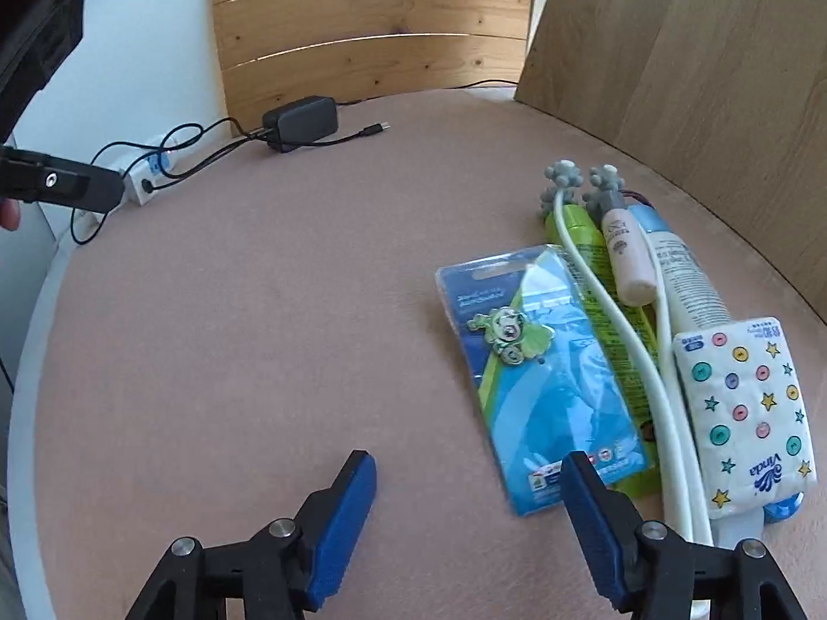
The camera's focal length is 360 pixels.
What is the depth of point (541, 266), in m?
0.154
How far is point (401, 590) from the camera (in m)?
0.098
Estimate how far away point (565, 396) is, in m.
0.129
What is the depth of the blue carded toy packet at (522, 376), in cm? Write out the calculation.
True size ≈ 5.2 cm
Endpoints: (477, 393), (601, 349)
Size in pixels = √((601 - 477)² + (393 - 349)²) = 132 px
Distance = focal length · true size / size in pixels = 360 · 5.2 / 132 = 14.2 cm
